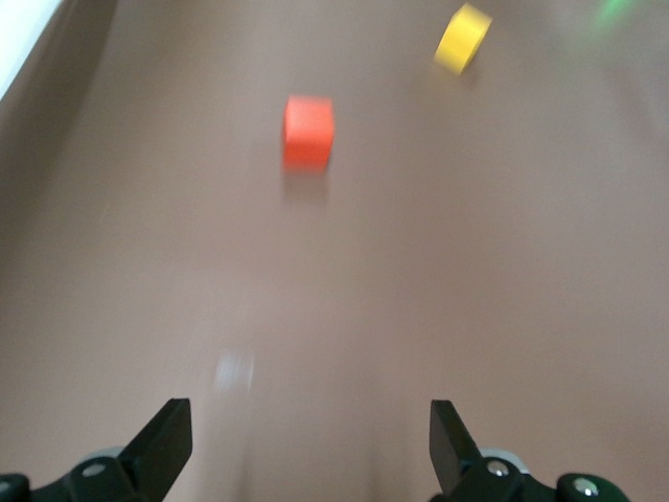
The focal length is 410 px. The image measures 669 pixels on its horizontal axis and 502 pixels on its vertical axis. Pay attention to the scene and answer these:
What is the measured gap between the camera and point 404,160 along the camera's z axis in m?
0.50

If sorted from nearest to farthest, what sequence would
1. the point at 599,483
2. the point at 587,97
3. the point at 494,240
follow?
the point at 599,483 → the point at 494,240 → the point at 587,97

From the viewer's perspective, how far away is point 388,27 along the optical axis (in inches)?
24.19

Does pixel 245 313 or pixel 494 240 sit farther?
pixel 494 240

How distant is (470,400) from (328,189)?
0.26m

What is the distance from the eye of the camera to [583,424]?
0.39 metres

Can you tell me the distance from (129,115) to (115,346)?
10.12 inches

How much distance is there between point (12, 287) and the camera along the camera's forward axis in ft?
1.10

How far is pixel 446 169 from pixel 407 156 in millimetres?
53

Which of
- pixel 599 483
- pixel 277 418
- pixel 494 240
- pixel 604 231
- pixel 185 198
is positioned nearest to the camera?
pixel 599 483

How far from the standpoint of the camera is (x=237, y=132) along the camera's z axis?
0.46m

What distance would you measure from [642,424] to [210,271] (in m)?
0.45

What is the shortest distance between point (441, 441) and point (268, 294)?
0.27m

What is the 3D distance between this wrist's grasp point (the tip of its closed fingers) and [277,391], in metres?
0.19

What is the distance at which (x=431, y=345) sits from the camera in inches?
15.42

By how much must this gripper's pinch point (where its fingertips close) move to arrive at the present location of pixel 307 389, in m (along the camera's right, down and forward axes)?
(-0.016, 0.054, 0.185)

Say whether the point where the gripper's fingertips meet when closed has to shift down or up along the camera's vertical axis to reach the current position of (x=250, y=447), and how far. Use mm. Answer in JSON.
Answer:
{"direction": "down", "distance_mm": 90}

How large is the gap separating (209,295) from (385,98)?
1.147 ft

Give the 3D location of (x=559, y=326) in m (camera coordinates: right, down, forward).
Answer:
(0.238, 0.077, 0.432)

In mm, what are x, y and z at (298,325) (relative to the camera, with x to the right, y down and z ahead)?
(-36, 65, 374)

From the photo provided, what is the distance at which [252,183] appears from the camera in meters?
0.43

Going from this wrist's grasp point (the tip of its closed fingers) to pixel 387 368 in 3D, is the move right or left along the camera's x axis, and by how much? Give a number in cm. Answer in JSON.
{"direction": "right", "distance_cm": 5.6}

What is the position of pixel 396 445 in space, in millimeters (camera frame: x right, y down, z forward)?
(50, 161, 343)

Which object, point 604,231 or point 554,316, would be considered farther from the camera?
point 604,231

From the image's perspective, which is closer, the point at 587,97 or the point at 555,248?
the point at 555,248

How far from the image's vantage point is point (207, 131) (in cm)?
45.3

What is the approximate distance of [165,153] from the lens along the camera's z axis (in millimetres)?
428
